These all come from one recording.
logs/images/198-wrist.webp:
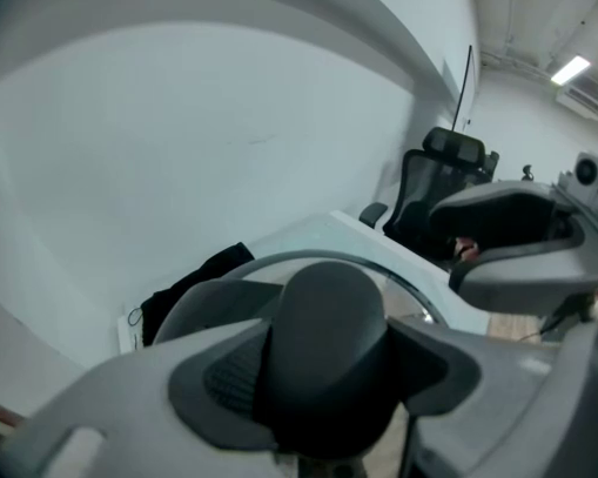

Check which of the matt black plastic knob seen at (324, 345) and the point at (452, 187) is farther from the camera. The point at (452, 187)
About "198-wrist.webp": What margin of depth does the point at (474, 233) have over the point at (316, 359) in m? 0.024 metres
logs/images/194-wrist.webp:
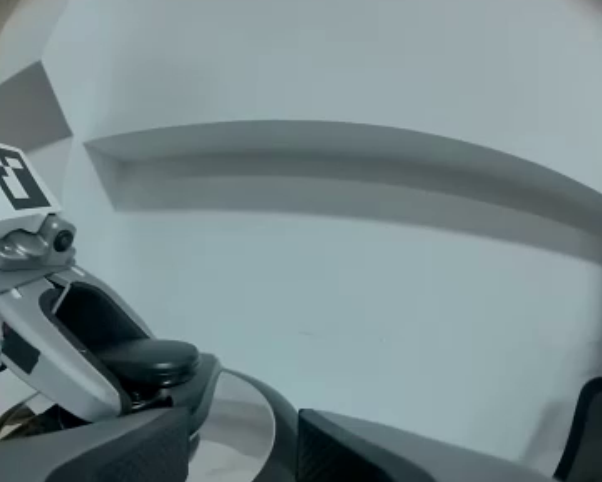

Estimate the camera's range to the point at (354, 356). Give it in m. 0.580 metres
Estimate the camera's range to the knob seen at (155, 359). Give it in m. 0.112 metres
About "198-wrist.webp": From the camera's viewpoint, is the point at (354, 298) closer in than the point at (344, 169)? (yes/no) Yes
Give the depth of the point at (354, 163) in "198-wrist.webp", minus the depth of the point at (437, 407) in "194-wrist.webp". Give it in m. 0.192 metres
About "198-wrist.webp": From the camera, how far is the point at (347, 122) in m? 0.601 metres
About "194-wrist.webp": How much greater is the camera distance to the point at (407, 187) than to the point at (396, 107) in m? 0.145 metres
